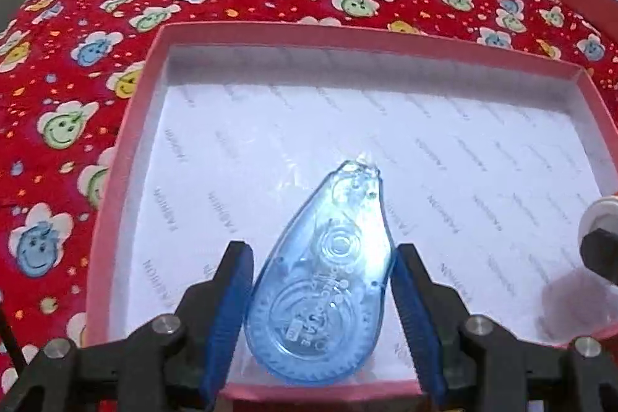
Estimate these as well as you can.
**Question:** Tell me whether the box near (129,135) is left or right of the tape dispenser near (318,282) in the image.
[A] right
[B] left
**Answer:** [B]

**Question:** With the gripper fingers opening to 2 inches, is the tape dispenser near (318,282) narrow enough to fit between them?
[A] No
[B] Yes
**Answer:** [B]

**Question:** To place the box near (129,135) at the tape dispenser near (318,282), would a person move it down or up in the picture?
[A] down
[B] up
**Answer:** [A]

